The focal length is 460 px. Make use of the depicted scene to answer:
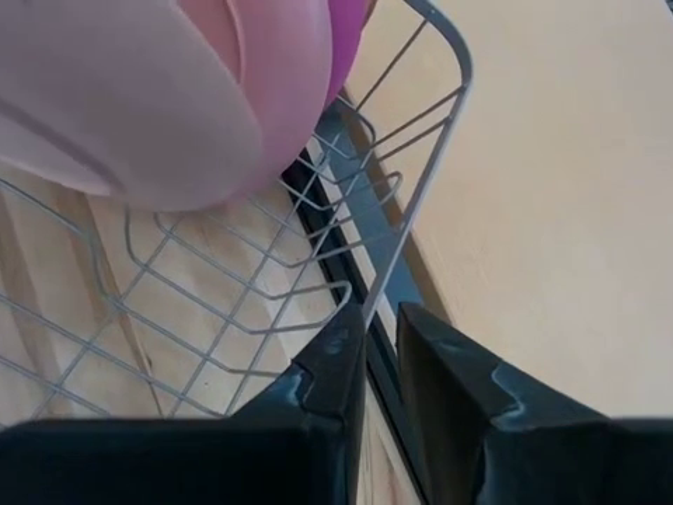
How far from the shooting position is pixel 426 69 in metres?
0.495

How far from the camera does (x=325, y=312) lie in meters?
0.347

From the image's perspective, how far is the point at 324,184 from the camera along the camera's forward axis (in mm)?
362

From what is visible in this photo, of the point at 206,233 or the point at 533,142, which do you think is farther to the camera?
the point at 533,142

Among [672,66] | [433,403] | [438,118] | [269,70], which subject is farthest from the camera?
[672,66]

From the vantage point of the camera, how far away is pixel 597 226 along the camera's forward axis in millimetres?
537

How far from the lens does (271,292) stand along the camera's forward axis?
1.093 ft

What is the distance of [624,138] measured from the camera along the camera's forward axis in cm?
63.0

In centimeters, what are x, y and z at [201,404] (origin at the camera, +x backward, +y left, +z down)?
(-29.1, 8.7, 9.8)

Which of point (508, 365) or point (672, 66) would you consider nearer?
point (508, 365)

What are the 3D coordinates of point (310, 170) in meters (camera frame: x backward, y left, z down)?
(-0.360, 0.021, -0.065)

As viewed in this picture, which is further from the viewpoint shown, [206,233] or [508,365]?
[206,233]

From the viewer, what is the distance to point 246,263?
33.2cm

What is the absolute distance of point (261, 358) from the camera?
1.039 feet

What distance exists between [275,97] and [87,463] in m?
0.219

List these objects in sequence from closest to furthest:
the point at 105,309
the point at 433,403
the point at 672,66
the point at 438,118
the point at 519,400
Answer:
the point at 519,400, the point at 433,403, the point at 105,309, the point at 438,118, the point at 672,66

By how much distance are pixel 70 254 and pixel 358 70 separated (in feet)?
1.009

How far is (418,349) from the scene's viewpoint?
0.089m

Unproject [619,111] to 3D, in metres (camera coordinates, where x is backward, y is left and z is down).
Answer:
(-0.650, -0.405, -0.202)

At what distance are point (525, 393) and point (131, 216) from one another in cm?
30.0

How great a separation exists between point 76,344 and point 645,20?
3.258 ft

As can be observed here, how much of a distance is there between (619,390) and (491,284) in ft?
0.596

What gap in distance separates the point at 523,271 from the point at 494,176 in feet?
0.349
